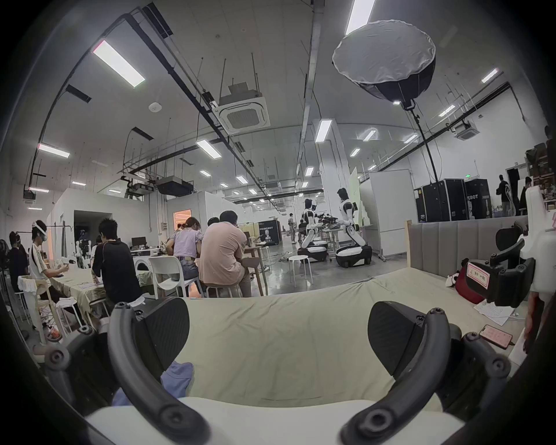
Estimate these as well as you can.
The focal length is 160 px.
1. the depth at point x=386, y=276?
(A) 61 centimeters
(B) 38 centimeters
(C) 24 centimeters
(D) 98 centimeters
(D) 98 centimeters
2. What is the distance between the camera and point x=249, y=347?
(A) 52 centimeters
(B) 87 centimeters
(A) 52 centimeters
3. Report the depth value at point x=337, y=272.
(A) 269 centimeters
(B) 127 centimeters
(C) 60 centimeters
(A) 269 centimeters
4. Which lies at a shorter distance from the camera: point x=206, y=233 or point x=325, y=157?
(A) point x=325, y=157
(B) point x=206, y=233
(B) point x=206, y=233
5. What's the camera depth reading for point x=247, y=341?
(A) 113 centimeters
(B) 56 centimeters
(B) 56 centimeters
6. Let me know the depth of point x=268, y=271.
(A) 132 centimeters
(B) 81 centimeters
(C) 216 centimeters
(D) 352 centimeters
(D) 352 centimeters
